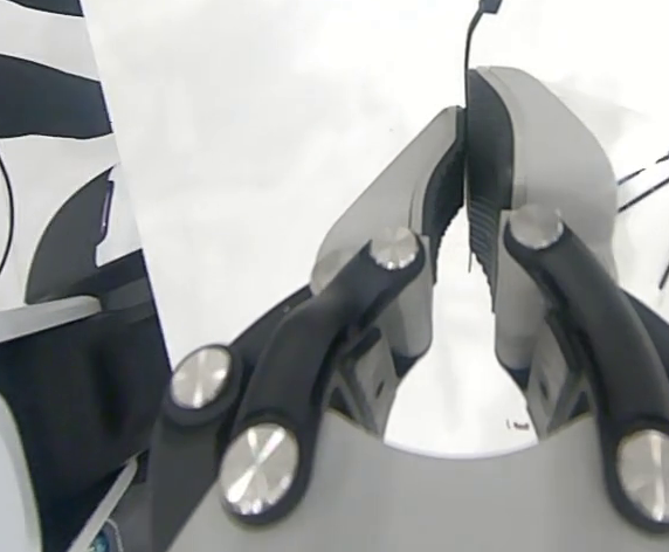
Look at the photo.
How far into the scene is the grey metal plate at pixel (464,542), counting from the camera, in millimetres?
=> about 64mm
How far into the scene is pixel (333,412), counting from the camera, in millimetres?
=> about 77mm
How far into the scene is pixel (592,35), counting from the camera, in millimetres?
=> about 223mm
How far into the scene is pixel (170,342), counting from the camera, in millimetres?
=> about 397mm
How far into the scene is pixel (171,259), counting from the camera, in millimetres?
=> about 384mm
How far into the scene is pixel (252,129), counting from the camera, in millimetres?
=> about 335mm
